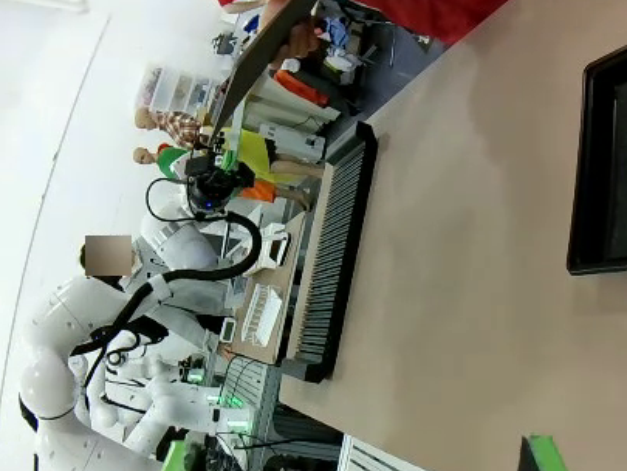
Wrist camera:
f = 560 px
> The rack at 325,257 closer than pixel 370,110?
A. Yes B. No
A
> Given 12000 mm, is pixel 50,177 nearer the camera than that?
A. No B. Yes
B
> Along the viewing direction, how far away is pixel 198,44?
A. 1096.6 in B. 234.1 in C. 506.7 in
B
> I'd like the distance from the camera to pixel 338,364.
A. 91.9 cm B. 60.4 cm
A
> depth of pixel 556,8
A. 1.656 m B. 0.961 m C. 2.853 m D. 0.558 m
D
